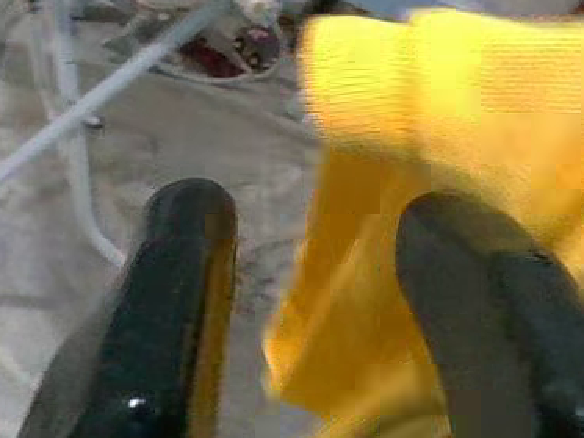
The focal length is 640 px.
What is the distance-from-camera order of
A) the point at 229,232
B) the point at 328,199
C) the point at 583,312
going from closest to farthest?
the point at 583,312 < the point at 229,232 < the point at 328,199

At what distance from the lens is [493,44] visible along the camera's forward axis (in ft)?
0.317

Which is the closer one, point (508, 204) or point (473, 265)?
point (473, 265)

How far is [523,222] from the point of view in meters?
0.098

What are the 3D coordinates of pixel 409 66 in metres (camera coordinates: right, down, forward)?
(0.019, -0.024, 0.100)

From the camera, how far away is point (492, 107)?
0.096 m

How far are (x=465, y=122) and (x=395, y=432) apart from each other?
63 mm

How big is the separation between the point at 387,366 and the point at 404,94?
5.8 cm

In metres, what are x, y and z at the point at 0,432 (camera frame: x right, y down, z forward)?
(-0.370, 0.271, 0.810)

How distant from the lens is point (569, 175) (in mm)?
95

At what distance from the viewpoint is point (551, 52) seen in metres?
0.093

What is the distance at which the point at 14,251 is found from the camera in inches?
39.36

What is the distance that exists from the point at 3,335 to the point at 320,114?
91.0 cm

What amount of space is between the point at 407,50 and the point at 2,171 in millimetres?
777

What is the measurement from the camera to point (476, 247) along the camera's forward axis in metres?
0.079

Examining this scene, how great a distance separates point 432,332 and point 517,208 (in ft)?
0.080

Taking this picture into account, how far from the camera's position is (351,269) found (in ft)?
0.415

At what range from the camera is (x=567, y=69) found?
9.2cm

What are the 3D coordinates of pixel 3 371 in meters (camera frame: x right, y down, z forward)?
(-0.391, 0.207, 0.862)

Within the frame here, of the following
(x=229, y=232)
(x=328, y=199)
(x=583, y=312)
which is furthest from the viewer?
(x=328, y=199)

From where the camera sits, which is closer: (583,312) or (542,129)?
(583,312)

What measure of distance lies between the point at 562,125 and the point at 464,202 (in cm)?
1.8

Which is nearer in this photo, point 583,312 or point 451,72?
point 583,312
